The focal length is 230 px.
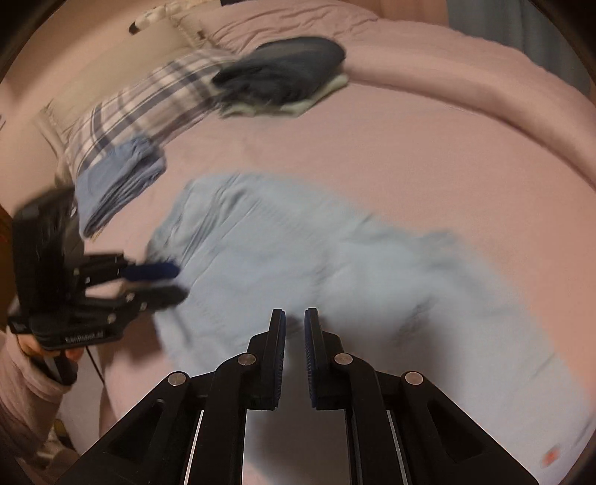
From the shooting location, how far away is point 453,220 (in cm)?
16.8

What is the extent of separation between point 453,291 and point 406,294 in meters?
0.036

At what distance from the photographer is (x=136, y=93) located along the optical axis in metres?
0.357

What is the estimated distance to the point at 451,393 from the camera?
4.10 inches

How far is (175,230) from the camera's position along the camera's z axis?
0.717 feet

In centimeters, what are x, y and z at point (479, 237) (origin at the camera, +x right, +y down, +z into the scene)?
(15.7, -1.4, 15.1)

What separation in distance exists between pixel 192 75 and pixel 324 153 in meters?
0.478

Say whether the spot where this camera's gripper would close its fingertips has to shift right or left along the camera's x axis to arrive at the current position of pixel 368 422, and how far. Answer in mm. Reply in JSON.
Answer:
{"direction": "right", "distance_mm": 19}

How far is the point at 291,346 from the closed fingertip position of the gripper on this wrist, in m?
0.035

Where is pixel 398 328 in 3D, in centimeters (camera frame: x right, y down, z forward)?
(6.8, 5.0, 13.8)

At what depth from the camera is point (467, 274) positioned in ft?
0.442

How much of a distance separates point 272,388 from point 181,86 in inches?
25.11

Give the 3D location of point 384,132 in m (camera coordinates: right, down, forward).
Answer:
(0.115, -0.161, 0.258)

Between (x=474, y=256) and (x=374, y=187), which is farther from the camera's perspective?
(x=374, y=187)

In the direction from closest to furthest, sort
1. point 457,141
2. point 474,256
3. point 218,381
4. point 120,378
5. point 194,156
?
point 218,381
point 474,256
point 120,378
point 457,141
point 194,156

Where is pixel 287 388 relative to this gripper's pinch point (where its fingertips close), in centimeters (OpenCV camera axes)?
(-0.8, 5.4, 0.6)

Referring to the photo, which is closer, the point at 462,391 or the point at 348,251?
the point at 462,391

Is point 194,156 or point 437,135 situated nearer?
point 437,135

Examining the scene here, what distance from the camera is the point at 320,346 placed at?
0.300 ft

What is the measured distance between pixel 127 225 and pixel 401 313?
0.414m

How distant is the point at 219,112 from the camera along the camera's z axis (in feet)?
1.482

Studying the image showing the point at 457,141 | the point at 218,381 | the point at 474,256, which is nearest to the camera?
the point at 218,381

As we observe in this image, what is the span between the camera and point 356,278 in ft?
0.543

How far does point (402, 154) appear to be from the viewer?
227mm

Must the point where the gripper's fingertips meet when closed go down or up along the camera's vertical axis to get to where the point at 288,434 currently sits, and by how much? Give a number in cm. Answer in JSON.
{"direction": "down", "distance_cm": 8.5}

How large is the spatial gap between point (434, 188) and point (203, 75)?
59.3cm

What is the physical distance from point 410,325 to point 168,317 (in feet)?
0.667
